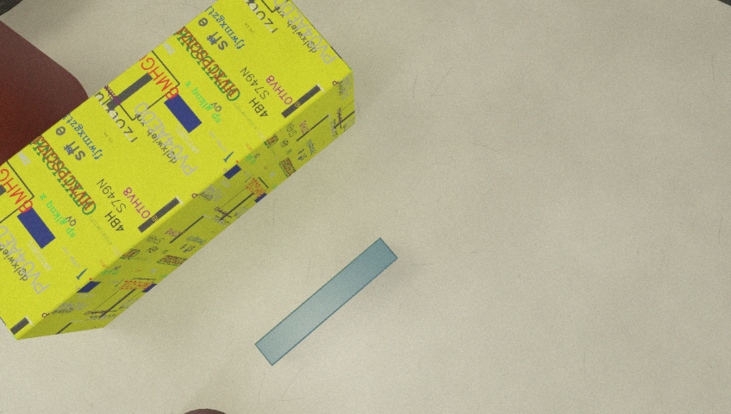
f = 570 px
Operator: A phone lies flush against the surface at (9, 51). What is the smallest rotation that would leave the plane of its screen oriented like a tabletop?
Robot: Approximately 90°
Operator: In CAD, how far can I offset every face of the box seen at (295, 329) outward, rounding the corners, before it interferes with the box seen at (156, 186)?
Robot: Approximately 6.6 centimetres
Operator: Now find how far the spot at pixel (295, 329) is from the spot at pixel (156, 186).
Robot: Approximately 10.6 centimetres
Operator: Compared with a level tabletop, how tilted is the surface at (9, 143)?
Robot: Approximately 90°
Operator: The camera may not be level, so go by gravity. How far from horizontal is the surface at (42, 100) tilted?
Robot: Approximately 90°
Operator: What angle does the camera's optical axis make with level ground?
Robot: Approximately 82°
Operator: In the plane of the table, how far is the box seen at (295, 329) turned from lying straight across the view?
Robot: Approximately 40°
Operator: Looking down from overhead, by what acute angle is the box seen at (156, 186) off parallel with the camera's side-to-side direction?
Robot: Approximately 40°
